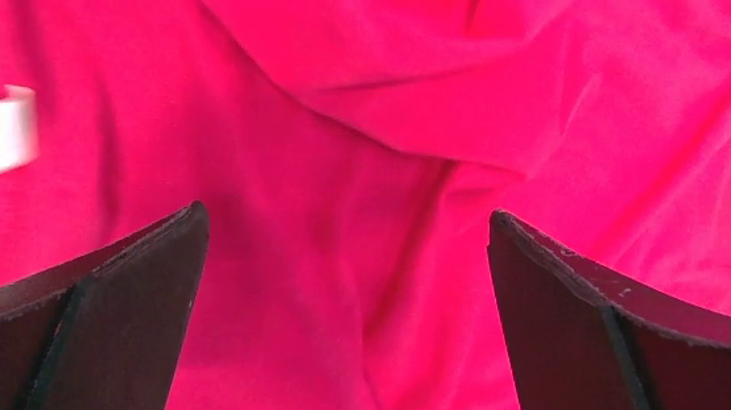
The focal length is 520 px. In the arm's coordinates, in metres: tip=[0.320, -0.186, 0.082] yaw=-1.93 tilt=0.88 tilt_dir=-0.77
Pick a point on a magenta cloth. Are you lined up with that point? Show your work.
Magenta cloth: at (298, 36)
Going straight down, the gripper lands at: (284, 189)
Offset right in the image ~ -0.002 m
Offset up in the image ~ 0.056 m
Image right, in the arm's axes = (cos(yaw), sin(yaw)) = (cos(-1.93), sin(-1.93)) = (-0.352, -0.936)
Image up, in the arm's axes = (-sin(yaw), cos(yaw)) = (0.936, -0.352)
Move = offset right * image right + offset up * image up = -0.002 * (-0.352, -0.936) + 0.056 * (0.936, -0.352) = (0.053, -0.018) m
New position = tip + move = (0.320, -0.186) + (0.053, -0.018) = (0.373, -0.204) m
Length of the move = sqrt(0.053**2 + (-0.018)**2) = 0.056 m
Lined up (within 0.02 m)? 0.056 >= 0.02, so no
